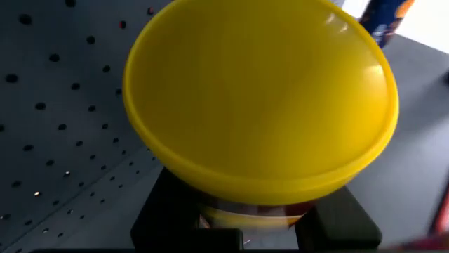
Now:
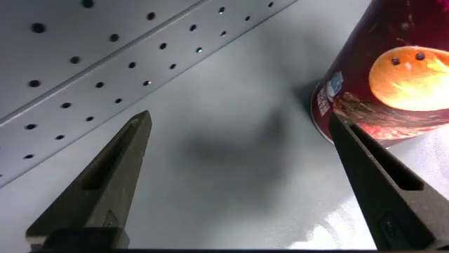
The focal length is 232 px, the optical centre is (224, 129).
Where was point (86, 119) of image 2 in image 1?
[57, 235]
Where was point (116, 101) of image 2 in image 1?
[80, 217]
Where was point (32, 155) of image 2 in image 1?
out of view
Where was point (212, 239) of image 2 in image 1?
out of view
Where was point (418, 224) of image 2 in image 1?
on the gripper
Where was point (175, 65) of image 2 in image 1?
[122, 183]
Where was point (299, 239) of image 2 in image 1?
out of view
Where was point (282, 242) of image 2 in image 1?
out of view
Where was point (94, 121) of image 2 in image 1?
[62, 235]
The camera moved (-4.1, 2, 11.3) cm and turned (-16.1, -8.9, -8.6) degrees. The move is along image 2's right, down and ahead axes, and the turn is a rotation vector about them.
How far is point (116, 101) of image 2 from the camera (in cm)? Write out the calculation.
In image 1: (80, 217)
Lens distortion: small
Without the rotation = (80, 217) rotated by (16.1, 8.9, 8.6) degrees = (126, 127)
Parallax in y = 127 − 101 = 26 px
Pixels from centre = 127 − 129 = -2 px
Depth = (focal length × move down − pixels from centre × move ahead) ÷ parallax = (232 × 2 − (-2) × 11.3) ÷ 26 = (464 − (-22.6)) ÷ 26 = 486.6 ÷ 26 = 18.7 cm
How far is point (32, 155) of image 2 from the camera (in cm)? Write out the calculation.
In image 1: out of view, so can't triangulate
Estimated depth ≈ 17.5 cm
